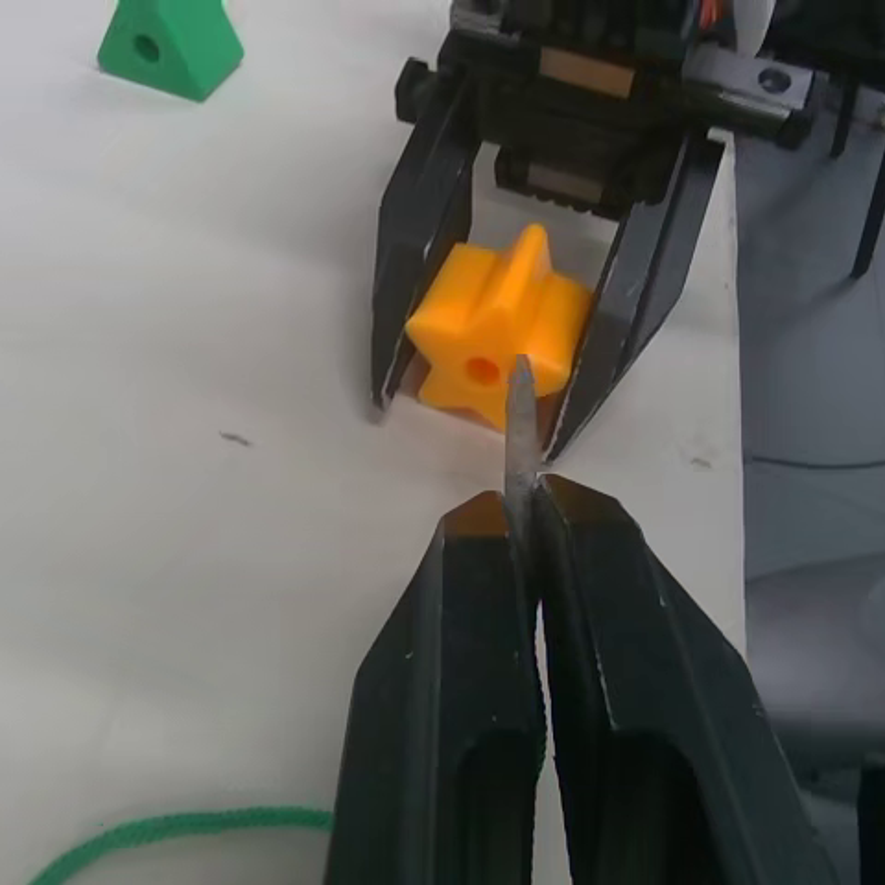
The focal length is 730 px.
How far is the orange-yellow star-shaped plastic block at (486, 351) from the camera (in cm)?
14.8
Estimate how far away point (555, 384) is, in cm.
14.0
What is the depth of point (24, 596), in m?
0.117
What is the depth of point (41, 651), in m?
0.112
